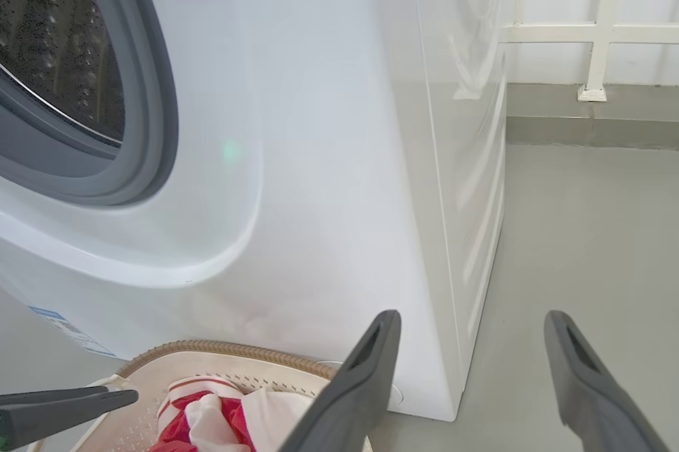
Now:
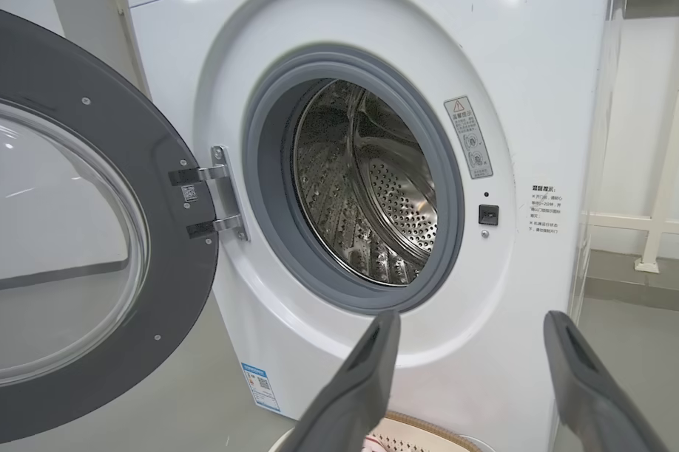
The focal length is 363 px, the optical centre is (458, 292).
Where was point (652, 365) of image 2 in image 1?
[596, 219]
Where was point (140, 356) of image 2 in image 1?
out of view
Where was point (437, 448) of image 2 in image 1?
[302, 382]
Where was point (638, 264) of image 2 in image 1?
[582, 93]
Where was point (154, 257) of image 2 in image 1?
out of view
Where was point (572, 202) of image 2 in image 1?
out of view
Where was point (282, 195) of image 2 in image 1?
out of view
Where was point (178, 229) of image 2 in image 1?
out of view
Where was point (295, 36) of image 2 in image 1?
out of view
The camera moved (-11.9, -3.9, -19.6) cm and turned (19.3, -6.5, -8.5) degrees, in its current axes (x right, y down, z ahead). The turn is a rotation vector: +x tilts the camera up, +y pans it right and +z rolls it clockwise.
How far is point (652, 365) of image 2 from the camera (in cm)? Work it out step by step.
Match in image 1: (596, 219)
Lens distortion: small
Without the rotation = (596, 219) rotated by (-19.3, 6.5, 8.5) degrees = (646, 367)
Parallax in x = 646 - 652 = -6 px, too small to triangulate
Depth ~ 89.6 cm
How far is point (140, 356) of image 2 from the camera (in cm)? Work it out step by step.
Match in image 1: out of view, so can't triangulate
Depth ~ 48.8 cm
